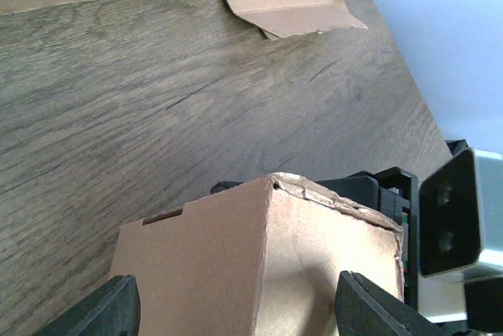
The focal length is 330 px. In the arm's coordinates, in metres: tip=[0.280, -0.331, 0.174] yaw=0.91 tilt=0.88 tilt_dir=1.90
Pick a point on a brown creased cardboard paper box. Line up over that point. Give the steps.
Brown creased cardboard paper box: at (236, 269)
Where the gripper would land: (237, 293)
Gap right in the image ≈ -0.004 m
Gap up in the image ≈ 0.007 m
Image right, in the arm's axes = (cos(yaw), sin(yaw)) = (cos(0.91), sin(0.91)) = (0.614, 0.790)
Image up, in the arm's axes = (-sin(yaw), cos(yaw)) = (-0.790, 0.614)
Move = gap right × image right + gap up × image up = -0.004 × (0.614, 0.790) + 0.007 × (-0.790, 0.614) = (-0.008, 0.001) m
New position = tip + move = (0.280, -0.331) + (-0.008, 0.001) = (0.272, -0.330) m
Length of the move = √((-0.008)² + 0.001²) = 0.008 m
Lined up already (within 0.02 m)? 0.008 < 0.02, so yes
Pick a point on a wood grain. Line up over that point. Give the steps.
Wood grain: at (108, 109)
Where the gripper would land: (237, 293)
Gap right in the image ≈ -0.010 m
Gap up in the image ≈ 0.122 m
Image right, in the arm's axes = (cos(yaw), sin(yaw)) = (cos(0.91), sin(0.91)) = (0.614, 0.790)
Image up, in the arm's axes = (-sin(yaw), cos(yaw)) = (-0.790, 0.614)
Move = gap right × image right + gap up × image up = -0.010 × (0.614, 0.790) + 0.122 × (-0.790, 0.614) = (-0.103, 0.067) m
New position = tip + move = (0.280, -0.331) + (-0.103, 0.067) = (0.177, -0.264) m
Length of the move = √((-0.103)² + 0.067²) = 0.123 m
Lined up already (within 0.02 m)? 0.123 ≥ 0.02, so no
